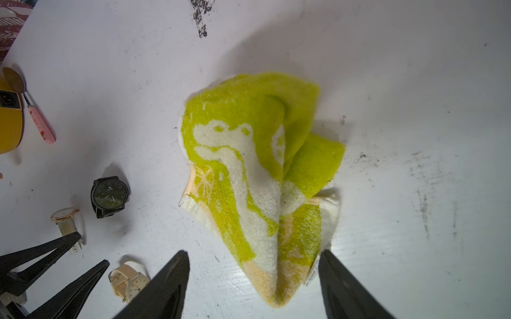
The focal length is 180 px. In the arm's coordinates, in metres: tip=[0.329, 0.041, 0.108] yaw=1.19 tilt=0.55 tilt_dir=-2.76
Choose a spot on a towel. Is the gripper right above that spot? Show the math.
Towel: pixel (261, 164)
Spot straight below the gripper: (273, 232)
Error right in the image ~ -0.007 m
Error up in the image ~ 0.045 m
Image right, in the arm's axes = (cos(yaw), sin(yaw)) = (cos(1.19), sin(1.19)) = (0.372, 0.928)
Image up, in the arm's axes = (-sin(yaw), cos(yaw)) = (-0.928, 0.372)
Move = error right * image right + error up * image up = -0.007 * (0.372, 0.928) + 0.045 * (-0.928, 0.372) = (-0.044, 0.010) m
Goal = tip + move = (0.329, 0.041) + (-0.044, 0.010) = (0.285, 0.051) m
Distance to move = sqrt((-0.044)**2 + 0.010**2) = 0.045 m
Lined up (within 0.02 m)? 0.045 >= 0.02, so no
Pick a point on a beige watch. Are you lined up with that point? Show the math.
Beige watch: pixel (128, 281)
Spot straight below the gripper: (273, 232)
Error right in the image ~ -0.221 m
Error up in the image ~ -0.126 m
Image right, in the arm's axes = (cos(yaw), sin(yaw)) = (cos(1.19), sin(1.19)) = (0.372, 0.928)
Image up, in the arm's axes = (-sin(yaw), cos(yaw)) = (-0.928, 0.372)
Move = error right * image right + error up * image up = -0.221 * (0.372, 0.928) + (-0.126) * (-0.928, 0.372) = (0.035, -0.252) m
Goal = tip + move = (0.329, 0.041) + (0.035, -0.252) = (0.364, -0.211) m
Distance to move = sqrt(0.035**2 + (-0.252)**2) = 0.254 m
Lined up (within 0.02 m)? 0.254 >= 0.02, so no
